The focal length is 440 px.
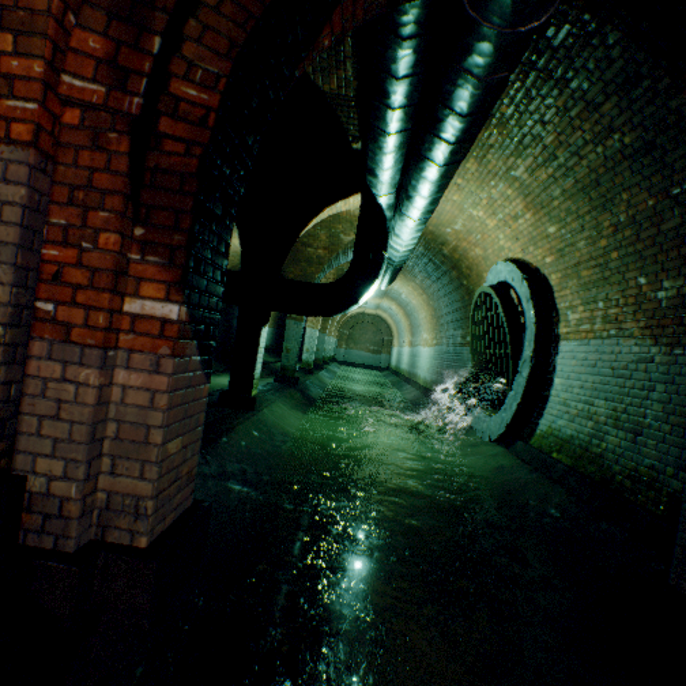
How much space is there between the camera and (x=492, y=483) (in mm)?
6064

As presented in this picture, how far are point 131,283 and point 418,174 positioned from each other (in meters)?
3.97

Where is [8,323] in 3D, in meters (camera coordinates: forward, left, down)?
(2.04, 1.56, -0.09)

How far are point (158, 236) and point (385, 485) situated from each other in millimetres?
4673

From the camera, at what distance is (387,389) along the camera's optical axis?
20.0 metres

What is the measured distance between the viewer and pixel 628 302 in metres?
4.85

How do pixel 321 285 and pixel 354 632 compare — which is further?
pixel 321 285

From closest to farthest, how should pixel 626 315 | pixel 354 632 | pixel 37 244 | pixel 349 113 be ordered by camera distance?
pixel 37 244 < pixel 354 632 < pixel 626 315 < pixel 349 113

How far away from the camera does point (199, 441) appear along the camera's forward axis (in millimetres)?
2858

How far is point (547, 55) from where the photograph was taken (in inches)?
165

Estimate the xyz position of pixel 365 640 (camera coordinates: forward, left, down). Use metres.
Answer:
(2.65, -0.14, 1.86)

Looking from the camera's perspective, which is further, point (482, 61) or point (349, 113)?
point (349, 113)

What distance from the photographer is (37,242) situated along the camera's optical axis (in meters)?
2.14

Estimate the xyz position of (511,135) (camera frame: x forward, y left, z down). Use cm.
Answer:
(557, -212, -260)

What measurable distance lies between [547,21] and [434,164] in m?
1.47

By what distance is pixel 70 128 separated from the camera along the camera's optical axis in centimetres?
213

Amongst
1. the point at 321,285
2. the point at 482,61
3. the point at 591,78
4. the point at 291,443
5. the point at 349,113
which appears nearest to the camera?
the point at 482,61

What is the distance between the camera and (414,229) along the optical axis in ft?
24.0

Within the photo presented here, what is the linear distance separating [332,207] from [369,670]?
286 inches

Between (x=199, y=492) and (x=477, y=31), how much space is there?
405 cm

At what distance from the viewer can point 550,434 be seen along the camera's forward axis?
6.22m

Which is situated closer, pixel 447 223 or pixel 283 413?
pixel 283 413

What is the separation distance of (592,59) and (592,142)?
0.94m
